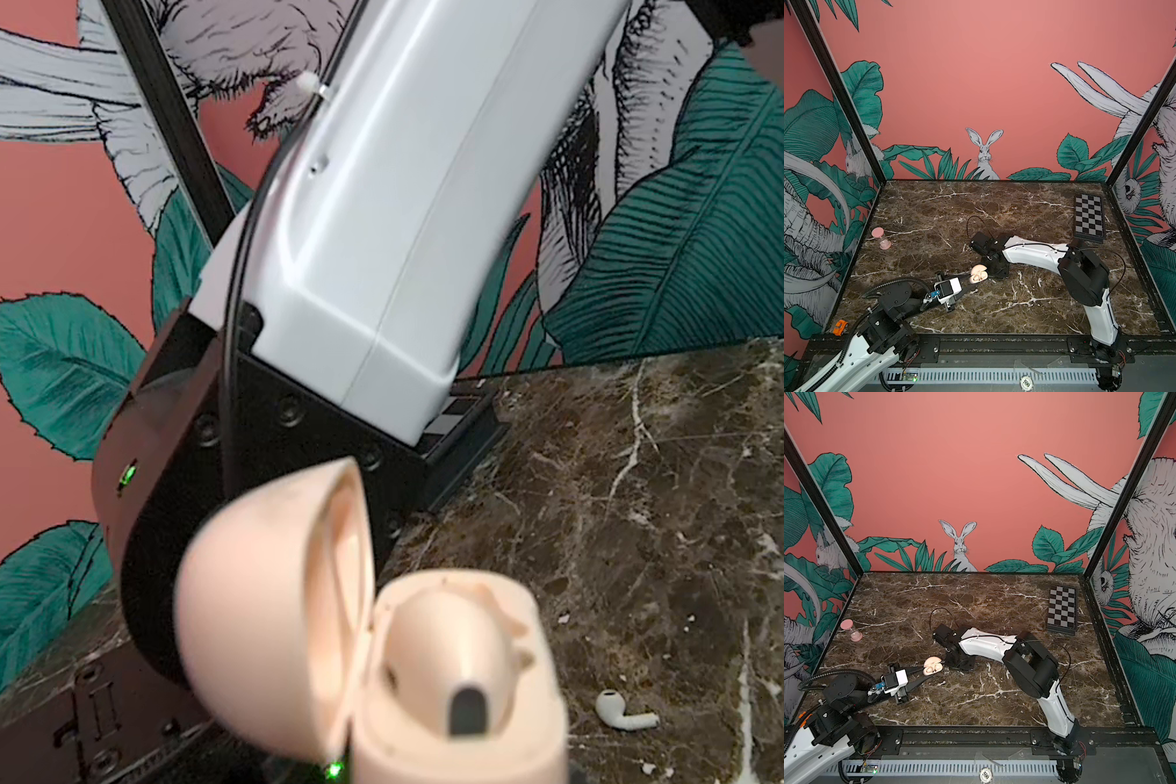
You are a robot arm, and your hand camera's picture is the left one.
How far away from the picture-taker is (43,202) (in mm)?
815

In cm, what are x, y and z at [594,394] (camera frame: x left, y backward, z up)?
(-19.0, -71.3, -0.1)

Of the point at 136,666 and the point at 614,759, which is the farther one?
the point at 614,759

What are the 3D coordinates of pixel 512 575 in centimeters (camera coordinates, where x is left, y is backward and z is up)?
(-8.6, -55.0, -11.9)

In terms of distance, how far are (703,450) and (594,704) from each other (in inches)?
8.93

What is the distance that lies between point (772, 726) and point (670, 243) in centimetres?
48.2

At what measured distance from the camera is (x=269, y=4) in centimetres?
82.3

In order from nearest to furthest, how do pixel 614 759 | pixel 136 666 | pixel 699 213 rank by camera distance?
pixel 136 666
pixel 614 759
pixel 699 213

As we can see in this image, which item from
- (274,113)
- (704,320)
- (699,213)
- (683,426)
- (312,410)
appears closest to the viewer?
(312,410)

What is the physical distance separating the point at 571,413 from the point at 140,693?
0.55 metres

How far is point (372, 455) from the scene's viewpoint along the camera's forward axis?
174 millimetres

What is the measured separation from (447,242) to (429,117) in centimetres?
2.6

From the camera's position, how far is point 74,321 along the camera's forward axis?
83.3 cm

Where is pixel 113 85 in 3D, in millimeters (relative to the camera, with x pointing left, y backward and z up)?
(309, -895, 324)

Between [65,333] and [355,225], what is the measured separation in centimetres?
73.0

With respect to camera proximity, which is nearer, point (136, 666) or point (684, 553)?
point (136, 666)

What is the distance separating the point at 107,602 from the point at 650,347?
1.919ft

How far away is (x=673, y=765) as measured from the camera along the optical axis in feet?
1.26

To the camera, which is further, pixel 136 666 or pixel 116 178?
pixel 116 178

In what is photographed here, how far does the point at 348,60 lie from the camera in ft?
0.59

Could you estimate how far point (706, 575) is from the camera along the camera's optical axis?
47.6cm

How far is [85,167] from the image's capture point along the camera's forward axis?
0.86 metres

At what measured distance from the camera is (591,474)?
24.06 inches
